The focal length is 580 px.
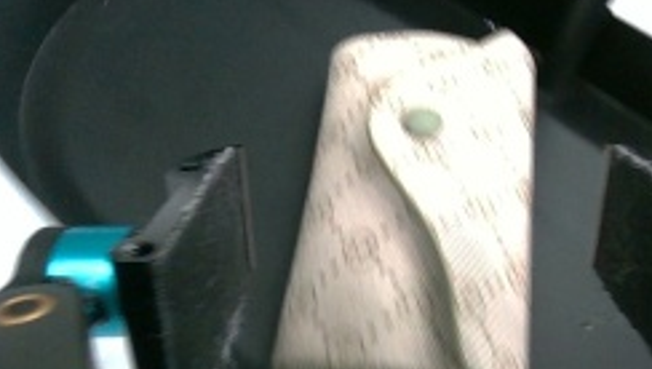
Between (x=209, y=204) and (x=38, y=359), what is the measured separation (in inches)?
1.41

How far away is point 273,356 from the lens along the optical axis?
136mm

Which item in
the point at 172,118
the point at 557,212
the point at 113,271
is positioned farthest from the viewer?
the point at 172,118

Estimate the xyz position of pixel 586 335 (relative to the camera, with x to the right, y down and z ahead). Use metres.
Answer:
(0.068, 0.039, 0.143)

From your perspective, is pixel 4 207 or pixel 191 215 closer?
pixel 191 215

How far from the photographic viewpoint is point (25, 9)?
19.0 cm

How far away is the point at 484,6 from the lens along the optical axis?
0.656ft

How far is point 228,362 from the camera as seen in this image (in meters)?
0.146

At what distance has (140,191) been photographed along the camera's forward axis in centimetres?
17.2

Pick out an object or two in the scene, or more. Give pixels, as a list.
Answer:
- beige pouch (426, 220)

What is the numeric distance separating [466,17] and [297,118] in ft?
0.234

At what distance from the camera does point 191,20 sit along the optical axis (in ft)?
0.676

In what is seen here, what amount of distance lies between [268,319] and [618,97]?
12.9 centimetres

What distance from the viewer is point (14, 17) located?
18.6 cm

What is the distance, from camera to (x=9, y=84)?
0.183 m

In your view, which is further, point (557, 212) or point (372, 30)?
point (372, 30)

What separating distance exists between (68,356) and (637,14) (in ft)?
0.750

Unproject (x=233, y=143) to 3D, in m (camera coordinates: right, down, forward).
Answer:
(-0.027, -0.012, 0.180)
